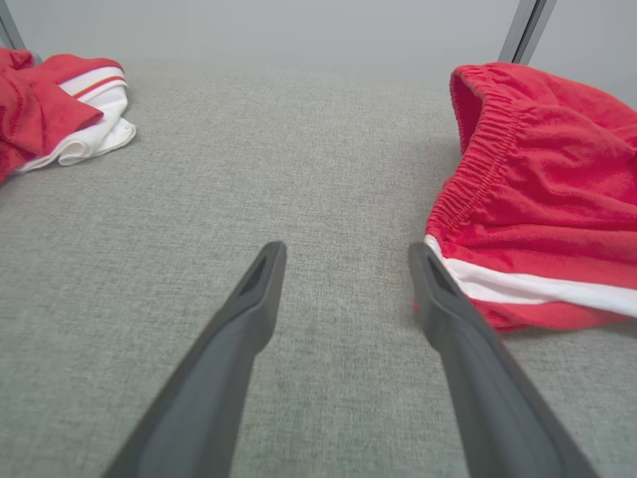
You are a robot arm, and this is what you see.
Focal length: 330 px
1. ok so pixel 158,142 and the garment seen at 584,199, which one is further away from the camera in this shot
pixel 158,142
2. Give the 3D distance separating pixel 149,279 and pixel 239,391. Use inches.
approx. 4.1 in
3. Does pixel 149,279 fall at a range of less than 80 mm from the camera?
no
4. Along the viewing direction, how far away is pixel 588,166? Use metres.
approx. 0.145 m
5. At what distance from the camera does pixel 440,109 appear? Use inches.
approx. 11.4 in
